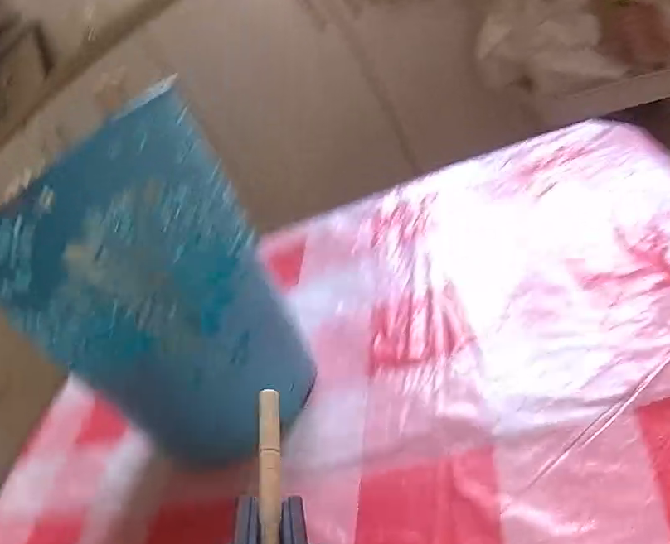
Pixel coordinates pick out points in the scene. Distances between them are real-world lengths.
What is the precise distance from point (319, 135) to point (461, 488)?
968mm

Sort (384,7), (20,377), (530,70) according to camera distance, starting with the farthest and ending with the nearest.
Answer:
(20,377)
(384,7)
(530,70)

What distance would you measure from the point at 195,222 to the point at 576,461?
167 millimetres

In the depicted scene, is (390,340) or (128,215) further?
(390,340)

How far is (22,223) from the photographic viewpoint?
154 millimetres

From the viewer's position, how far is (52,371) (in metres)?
1.339

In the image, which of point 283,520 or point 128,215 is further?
point 128,215

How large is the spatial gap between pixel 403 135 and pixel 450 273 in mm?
802

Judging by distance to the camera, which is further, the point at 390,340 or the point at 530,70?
the point at 530,70

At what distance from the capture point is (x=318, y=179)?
112.3cm

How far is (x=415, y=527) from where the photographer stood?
162 millimetres

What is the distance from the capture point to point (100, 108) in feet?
3.548

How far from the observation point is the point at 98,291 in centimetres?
17.4

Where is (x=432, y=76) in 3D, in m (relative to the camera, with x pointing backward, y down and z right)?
(-0.939, -0.388, 0.194)

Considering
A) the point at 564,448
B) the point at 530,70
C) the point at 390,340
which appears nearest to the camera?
the point at 564,448

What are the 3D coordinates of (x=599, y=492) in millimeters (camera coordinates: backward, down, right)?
(-140, 66, 89)

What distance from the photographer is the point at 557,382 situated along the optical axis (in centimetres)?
18.6

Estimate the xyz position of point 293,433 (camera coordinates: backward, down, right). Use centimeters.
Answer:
(-23.2, 7.6, -1.9)

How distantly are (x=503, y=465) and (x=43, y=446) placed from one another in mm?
336

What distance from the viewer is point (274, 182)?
1.145 metres

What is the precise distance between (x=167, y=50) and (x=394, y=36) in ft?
1.528

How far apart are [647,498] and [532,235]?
0.169 metres

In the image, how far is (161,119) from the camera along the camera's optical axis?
184mm
